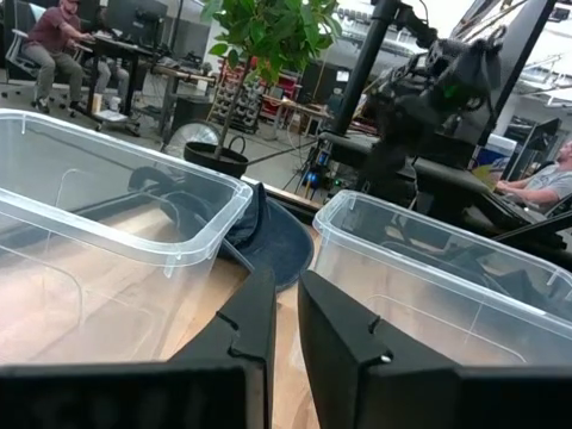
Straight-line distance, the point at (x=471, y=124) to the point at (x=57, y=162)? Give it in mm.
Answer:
They're about 973 millimetres apart.
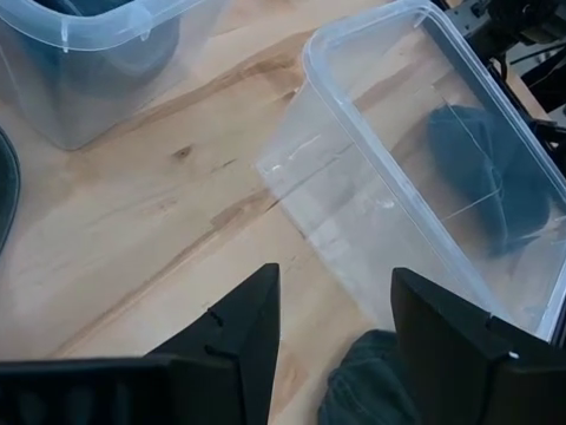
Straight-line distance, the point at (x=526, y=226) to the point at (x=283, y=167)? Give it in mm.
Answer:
They're about 269 millimetres apart.
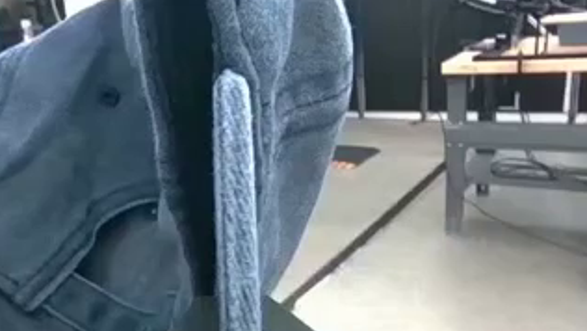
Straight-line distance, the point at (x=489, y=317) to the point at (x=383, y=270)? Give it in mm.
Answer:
They're about 550 millimetres apart.
